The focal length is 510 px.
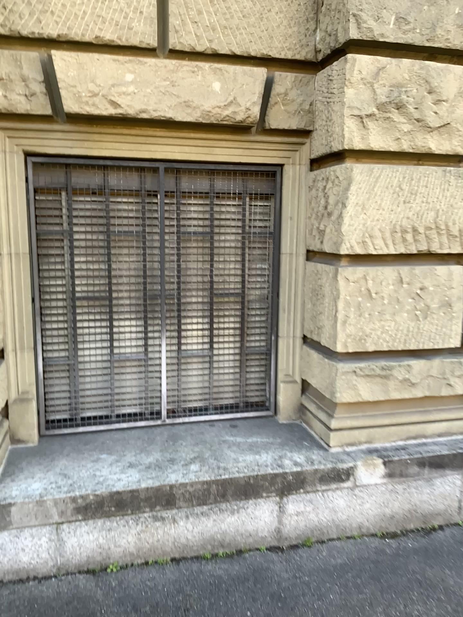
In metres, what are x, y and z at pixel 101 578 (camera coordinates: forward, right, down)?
(2.32, -0.58, 1.25)

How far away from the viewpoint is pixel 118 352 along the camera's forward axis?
3049mm

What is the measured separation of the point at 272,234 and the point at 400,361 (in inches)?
41.6

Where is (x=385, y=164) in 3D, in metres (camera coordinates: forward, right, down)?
(2.58, 0.78, -0.69)

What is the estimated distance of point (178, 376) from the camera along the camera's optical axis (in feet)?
10.4

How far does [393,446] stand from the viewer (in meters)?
2.84

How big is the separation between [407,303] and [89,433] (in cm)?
190

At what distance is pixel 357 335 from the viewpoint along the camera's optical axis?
8.80ft

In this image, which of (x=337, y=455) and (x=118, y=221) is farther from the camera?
(x=118, y=221)

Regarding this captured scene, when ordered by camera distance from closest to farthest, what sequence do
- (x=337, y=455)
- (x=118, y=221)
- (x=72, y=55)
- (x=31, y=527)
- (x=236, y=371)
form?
(x=31, y=527), (x=72, y=55), (x=337, y=455), (x=118, y=221), (x=236, y=371)

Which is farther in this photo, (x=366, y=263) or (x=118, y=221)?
(x=118, y=221)

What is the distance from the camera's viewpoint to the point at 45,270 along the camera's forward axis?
284 centimetres

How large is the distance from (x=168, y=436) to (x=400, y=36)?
8.00 feet

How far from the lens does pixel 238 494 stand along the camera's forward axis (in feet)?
8.32

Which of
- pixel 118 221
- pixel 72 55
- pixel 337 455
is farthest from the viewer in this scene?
pixel 118 221

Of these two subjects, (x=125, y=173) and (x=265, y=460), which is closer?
(x=265, y=460)

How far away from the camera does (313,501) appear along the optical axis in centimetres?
265

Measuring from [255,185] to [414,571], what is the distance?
7.19 feet

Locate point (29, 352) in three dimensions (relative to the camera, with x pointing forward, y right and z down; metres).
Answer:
(2.76, -1.08, 0.27)

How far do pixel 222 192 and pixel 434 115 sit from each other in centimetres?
120

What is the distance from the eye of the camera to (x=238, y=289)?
3.17 meters

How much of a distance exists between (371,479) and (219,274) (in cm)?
143

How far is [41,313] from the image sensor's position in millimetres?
2854
